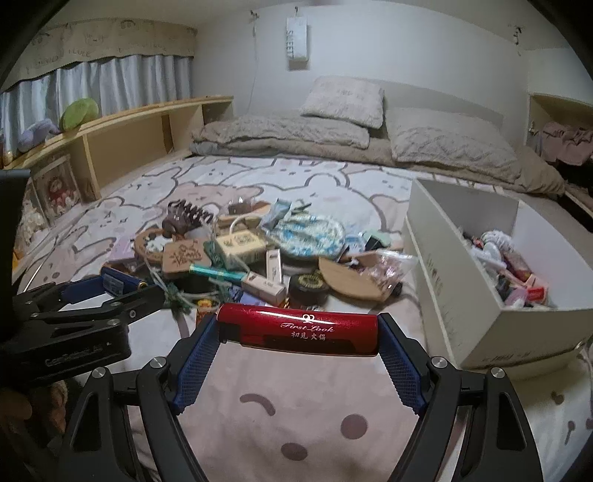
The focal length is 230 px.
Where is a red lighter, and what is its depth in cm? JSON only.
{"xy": [298, 330], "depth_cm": 10.3}
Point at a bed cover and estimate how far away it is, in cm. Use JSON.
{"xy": [297, 426], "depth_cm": 15.3}
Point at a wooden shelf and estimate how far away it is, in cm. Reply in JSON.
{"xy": [141, 130], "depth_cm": 85.3}
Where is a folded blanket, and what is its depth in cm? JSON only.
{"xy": [333, 131], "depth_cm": 85.7}
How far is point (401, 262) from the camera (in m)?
0.272
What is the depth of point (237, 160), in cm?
85.5
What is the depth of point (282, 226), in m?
0.349
